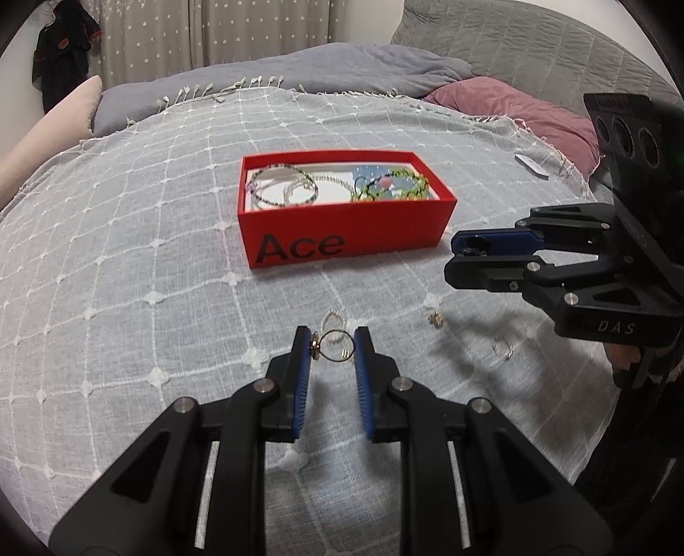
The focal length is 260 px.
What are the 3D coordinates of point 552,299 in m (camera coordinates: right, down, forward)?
(0.093, 0.013, 0.081)

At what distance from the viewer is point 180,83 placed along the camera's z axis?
57.1cm

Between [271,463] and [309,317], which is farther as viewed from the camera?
[309,317]

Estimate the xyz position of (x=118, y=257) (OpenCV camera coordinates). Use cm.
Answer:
(-21.6, -1.3, 20.3)

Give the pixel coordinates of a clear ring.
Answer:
(502, 347)

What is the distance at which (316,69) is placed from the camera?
33.92 inches

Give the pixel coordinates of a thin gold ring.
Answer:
(336,351)

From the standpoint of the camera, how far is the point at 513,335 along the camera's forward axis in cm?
17.8

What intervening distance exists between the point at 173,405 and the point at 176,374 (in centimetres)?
9.8

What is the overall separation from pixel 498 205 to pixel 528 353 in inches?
9.01

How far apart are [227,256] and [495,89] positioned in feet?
3.382

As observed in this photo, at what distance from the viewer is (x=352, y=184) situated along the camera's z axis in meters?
0.235

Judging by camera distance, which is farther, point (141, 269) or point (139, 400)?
point (141, 269)

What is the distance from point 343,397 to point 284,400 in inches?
3.26

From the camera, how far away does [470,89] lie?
67.8cm

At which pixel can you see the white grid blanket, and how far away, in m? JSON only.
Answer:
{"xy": [128, 299], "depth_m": 0.174}

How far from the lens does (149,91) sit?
53.9 centimetres

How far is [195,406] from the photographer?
0.066m

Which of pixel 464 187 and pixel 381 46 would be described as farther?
pixel 381 46

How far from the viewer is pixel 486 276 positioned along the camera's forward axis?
0.376ft
